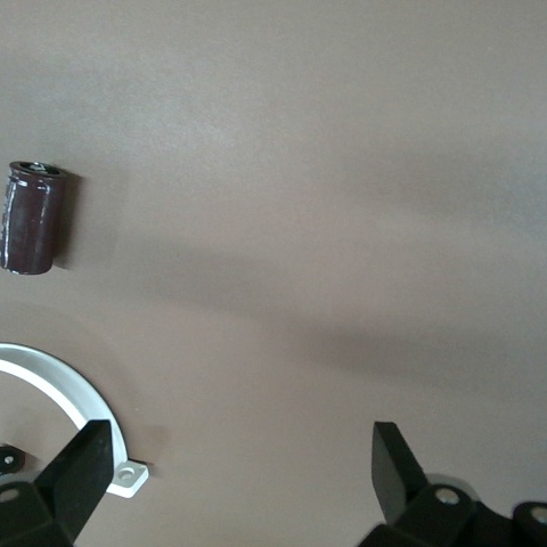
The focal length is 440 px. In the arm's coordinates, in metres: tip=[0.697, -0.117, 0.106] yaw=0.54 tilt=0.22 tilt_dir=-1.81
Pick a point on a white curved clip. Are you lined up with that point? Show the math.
White curved clip: at (32, 365)
Where the gripper would land: (280, 336)
Gap right in the image ≈ -0.164 m
Gap up in the image ≈ -0.022 m
Image right, in the arm's axes = (cos(yaw), sin(yaw)) = (cos(0.54), sin(0.54)) = (0.858, 0.514)
Image up, in the arm's axes = (-sin(yaw), cos(yaw)) = (-0.514, 0.858)
Move = gap right × image right + gap up × image up = -0.164 × (0.858, 0.514) + (-0.022) × (-0.514, 0.858) = (-0.129, -0.103) m
Goal = tip + move = (0.697, -0.117) + (-0.129, -0.103) = (0.568, -0.220) m
Length of the move = √((-0.129)² + (-0.103)²) = 0.165 m
Lined up (within 0.02 m)? 0.165 ≥ 0.02, so no
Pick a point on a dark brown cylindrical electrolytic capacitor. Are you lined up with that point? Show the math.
Dark brown cylindrical electrolytic capacitor: at (34, 194)
Where the gripper would land: (280, 336)
Gap right in the image ≈ -0.135 m
Gap up in the image ≈ 0.089 m
Image right, in the arm's axes = (cos(yaw), sin(yaw)) = (cos(0.54), sin(0.54)) = (0.858, 0.514)
Image up, in the arm's axes = (-sin(yaw), cos(yaw)) = (-0.514, 0.858)
Move = gap right × image right + gap up × image up = -0.135 × (0.858, 0.514) + 0.089 × (-0.514, 0.858) = (-0.162, 0.007) m
Goal = tip + move = (0.697, -0.117) + (-0.162, 0.007) = (0.535, -0.110) m
Length of the move = √((-0.162)² + 0.007²) = 0.162 m
Lined up (within 0.02 m)? 0.162 ≥ 0.02, so no
